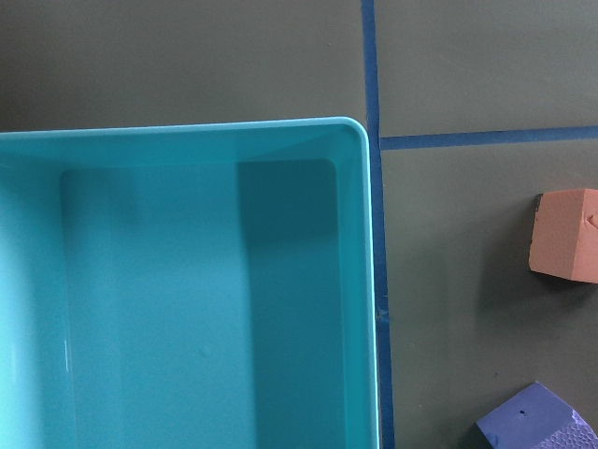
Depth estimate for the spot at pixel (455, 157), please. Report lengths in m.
0.342m

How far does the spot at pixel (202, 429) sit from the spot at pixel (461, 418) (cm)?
21.0cm

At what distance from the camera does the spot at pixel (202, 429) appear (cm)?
35.3cm

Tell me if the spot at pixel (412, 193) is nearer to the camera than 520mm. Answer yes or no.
Yes

